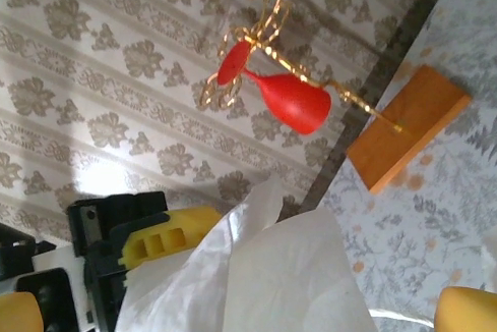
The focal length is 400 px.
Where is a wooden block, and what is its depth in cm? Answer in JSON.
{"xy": [430, 101], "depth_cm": 63.9}
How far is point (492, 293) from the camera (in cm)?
8.6
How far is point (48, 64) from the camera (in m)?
0.65
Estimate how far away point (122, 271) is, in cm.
22.5
